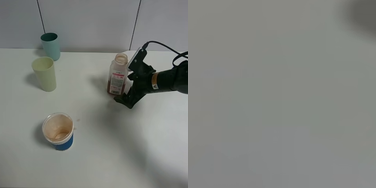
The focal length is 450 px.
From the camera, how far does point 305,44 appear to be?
412 millimetres

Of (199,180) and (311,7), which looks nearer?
(199,180)

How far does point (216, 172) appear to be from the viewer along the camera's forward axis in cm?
32.3

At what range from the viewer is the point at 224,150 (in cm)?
33.6

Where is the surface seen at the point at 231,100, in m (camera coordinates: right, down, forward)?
(-0.041, 0.005, 0.368)

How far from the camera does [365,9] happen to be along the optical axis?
1.461 feet

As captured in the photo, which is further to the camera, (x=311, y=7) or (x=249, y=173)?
(x=311, y=7)

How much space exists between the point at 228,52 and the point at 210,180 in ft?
0.43

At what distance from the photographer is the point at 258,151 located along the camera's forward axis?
335 millimetres

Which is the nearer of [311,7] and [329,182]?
[329,182]

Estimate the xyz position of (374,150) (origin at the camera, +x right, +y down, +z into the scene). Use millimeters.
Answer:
(68, 42, 334)

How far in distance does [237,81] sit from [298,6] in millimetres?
114

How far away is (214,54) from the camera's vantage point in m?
0.41

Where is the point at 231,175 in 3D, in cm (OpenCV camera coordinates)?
(-3.6, 5.7, 32.2)

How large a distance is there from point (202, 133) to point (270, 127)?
51 millimetres

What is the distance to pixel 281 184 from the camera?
31.6 centimetres

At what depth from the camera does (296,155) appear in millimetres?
332

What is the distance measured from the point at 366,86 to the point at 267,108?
8.6 centimetres

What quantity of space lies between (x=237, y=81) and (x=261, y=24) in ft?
0.25

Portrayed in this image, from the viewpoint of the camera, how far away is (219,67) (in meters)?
0.39

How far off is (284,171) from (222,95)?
0.290ft
